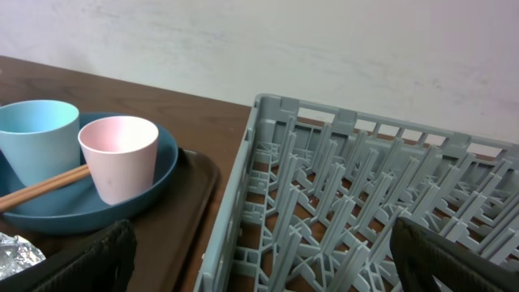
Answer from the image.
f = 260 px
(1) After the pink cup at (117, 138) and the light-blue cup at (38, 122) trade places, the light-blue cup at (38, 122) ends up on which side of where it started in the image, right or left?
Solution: Right.
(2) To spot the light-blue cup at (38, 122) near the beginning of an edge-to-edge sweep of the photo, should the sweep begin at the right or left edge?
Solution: Left.
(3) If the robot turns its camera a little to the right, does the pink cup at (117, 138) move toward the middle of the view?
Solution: No.
